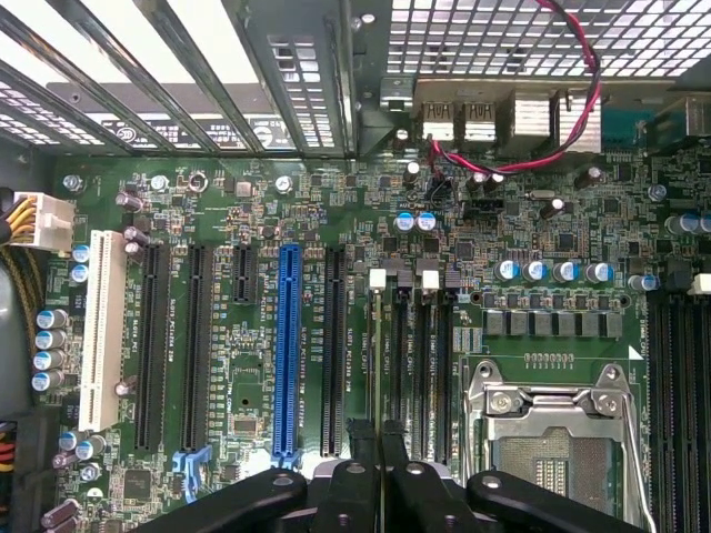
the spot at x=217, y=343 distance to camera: 20cm
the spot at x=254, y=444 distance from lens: 20cm
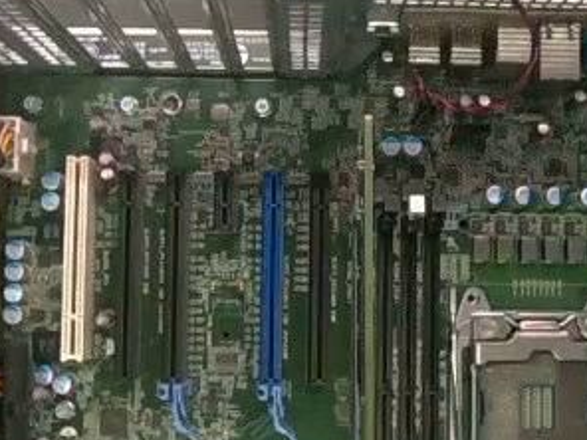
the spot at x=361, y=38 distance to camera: 34cm
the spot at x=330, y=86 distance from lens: 35cm
